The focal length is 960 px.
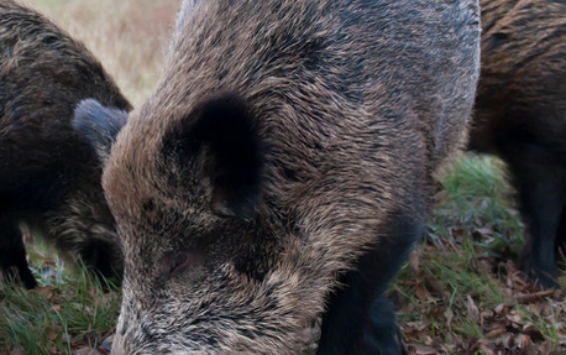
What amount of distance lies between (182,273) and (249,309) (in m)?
0.28

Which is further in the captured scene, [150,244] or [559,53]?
[559,53]

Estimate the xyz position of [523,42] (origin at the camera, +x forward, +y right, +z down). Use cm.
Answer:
(533, 127, -72)

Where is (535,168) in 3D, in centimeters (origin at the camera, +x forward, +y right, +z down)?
(544, 136, -5)

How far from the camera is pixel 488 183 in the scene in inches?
261

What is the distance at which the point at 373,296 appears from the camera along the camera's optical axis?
3.90 metres

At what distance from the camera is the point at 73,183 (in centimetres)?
483

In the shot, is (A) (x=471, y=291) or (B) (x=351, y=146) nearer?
(B) (x=351, y=146)

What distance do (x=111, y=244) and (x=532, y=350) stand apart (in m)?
2.09

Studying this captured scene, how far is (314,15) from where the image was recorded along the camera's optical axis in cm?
382

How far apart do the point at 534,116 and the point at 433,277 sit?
3.42ft

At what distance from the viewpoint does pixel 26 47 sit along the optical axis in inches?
184

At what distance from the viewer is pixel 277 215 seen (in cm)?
360

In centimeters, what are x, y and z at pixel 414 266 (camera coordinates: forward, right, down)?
(520, 68, 46)

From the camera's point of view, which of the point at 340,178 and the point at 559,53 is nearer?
the point at 340,178

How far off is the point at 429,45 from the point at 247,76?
2.96 ft

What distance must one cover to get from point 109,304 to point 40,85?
44.8 inches

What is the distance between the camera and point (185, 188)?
3475 mm

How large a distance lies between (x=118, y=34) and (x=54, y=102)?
24.0ft

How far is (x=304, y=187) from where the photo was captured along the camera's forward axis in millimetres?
3631

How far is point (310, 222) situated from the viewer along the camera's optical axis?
364 centimetres
